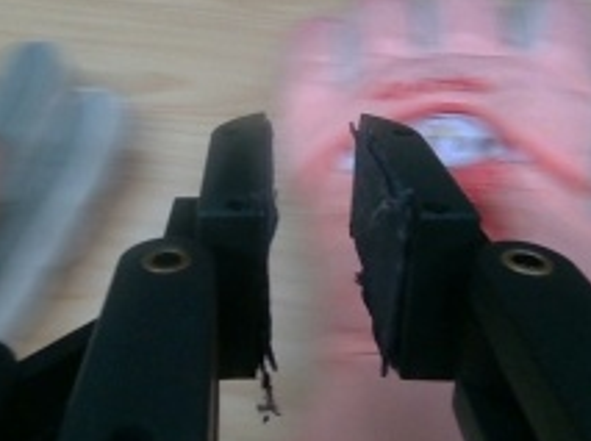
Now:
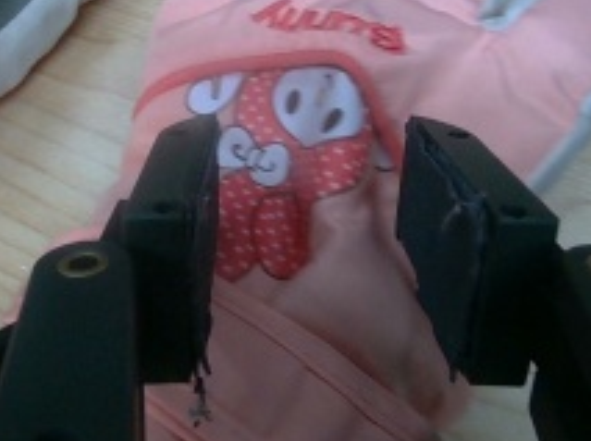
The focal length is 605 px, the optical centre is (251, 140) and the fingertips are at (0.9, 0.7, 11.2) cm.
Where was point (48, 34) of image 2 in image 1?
[38, 307]
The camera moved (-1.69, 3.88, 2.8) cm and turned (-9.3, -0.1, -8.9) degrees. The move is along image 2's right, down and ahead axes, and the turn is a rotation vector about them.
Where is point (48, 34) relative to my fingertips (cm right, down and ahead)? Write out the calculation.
Same point in image 1: (38, 307)
Lens distortion: small
Corrected for the turn = (38, 307) rotated by (9.3, 0.1, 8.9) degrees = (30, 172)
Disparity in y = 172 - 34 = 138 px
Pixels from centre = 172 - 140 = 32 px
Depth = (focal length * move down - pixels from centre * move ahead) / disparity = (605 * 3.88 - 32 * 2.8) / 138 = (2347.4 - 89.6) / 138 = 2257.8 / 138 = 16.4 cm
Right of the camera = (x - centre x) * depth / focal length = (48 - 251) * 16.4 / 605 = -5.5 cm
Down from the camera = (y - centre y) * depth / focal length = (34 - 140) * 16.4 / 605 = -2.9 cm
Offset = (right, down, depth) - fingertips = (-5.5, -2.9, 16.4) - (0.9, 0.7, 11.2) = (-6.4, -3.6, 5.2) cm
Would the fingertips close on that exact spot? no
